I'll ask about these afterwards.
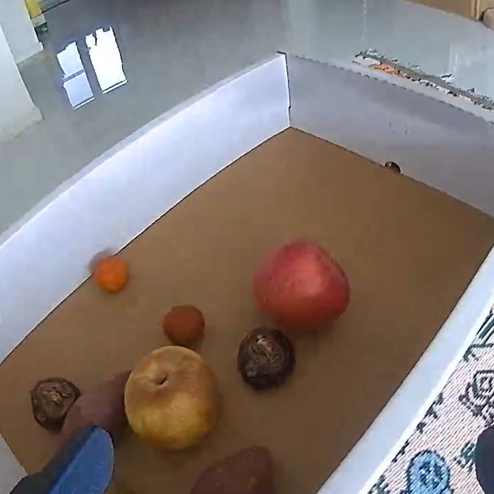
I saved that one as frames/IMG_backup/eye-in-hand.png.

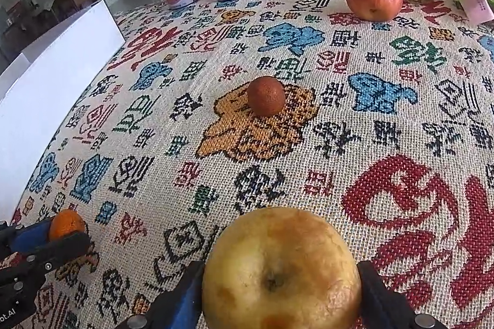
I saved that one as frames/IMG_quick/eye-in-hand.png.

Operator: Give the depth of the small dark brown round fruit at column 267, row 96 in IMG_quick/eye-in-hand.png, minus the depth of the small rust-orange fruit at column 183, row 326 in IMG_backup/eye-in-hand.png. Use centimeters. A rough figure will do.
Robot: -11 cm.
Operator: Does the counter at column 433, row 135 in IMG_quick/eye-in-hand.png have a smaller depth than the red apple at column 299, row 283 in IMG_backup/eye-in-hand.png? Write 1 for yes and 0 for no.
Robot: 1
